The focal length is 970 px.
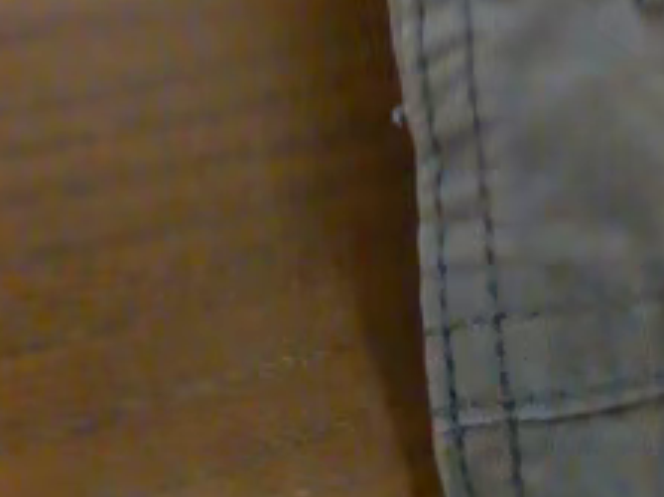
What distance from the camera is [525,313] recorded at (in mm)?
115

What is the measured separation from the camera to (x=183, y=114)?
12.7 centimetres

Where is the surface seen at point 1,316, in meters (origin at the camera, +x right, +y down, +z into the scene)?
(-0.037, 0.008, 0.123)

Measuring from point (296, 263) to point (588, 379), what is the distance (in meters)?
0.041

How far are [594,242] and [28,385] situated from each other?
0.227ft

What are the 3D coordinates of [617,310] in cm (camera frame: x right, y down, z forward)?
(3.5, 0.8, 11.5)

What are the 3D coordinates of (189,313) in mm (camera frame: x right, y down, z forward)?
(-17, 8, 128)

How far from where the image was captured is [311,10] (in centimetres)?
13.1

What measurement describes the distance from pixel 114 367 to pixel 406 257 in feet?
0.128

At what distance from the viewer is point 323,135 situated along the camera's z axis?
13.1 cm

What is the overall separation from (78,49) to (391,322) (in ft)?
0.170

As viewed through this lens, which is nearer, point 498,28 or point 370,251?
point 498,28

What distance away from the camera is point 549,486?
0.117 meters

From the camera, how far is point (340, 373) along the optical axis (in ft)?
0.431

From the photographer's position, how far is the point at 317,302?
5.15 inches

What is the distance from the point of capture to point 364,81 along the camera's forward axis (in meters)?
0.133

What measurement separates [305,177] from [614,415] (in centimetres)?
5.1

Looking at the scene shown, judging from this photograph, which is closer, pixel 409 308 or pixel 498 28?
pixel 498 28

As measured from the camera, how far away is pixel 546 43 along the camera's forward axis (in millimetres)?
111
